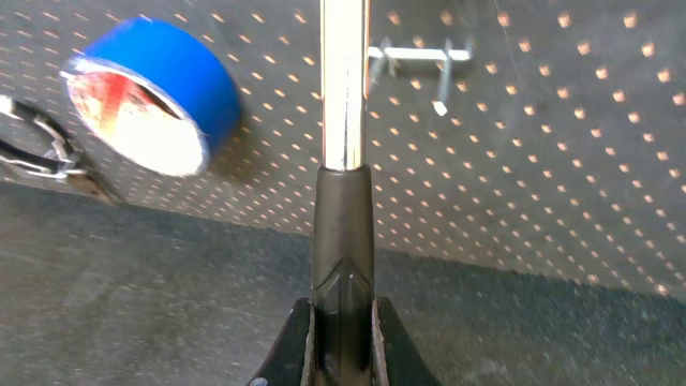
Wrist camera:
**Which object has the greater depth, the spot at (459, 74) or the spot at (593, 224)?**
the spot at (593, 224)

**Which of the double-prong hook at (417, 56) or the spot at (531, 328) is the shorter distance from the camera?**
the double-prong hook at (417, 56)

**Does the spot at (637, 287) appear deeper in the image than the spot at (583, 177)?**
yes

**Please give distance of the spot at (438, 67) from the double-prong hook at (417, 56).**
0.5 inches

